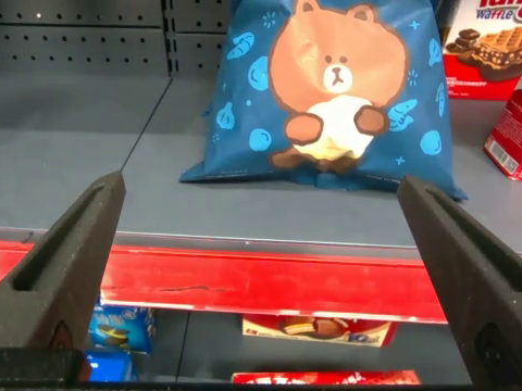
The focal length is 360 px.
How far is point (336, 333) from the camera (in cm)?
60.4
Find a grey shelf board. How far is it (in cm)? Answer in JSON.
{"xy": [260, 211], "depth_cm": 25.1}
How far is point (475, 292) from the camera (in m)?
0.083
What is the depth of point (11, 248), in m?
0.230
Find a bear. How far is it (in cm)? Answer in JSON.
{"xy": [338, 55], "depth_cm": 22.3}
